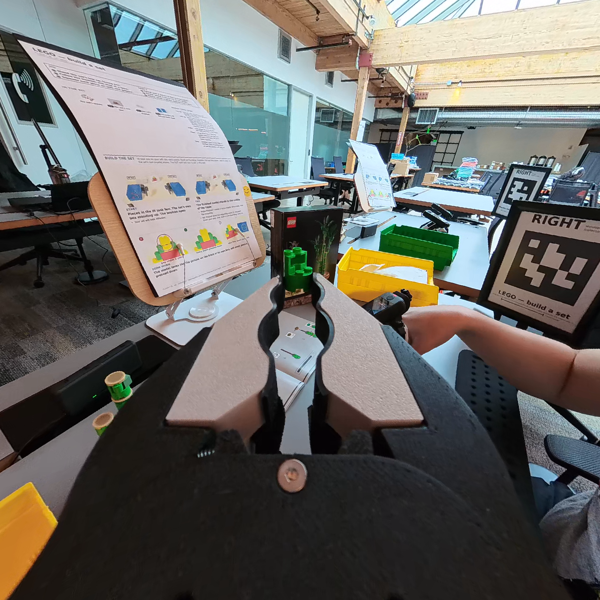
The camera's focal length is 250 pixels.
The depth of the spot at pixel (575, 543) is 31.6 cm.
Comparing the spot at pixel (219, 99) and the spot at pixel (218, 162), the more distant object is the spot at pixel (219, 99).
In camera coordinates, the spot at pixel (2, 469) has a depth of 33.8 cm.
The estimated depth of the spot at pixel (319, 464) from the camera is 5.2 cm.
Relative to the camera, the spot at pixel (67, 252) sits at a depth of 240.5 cm.
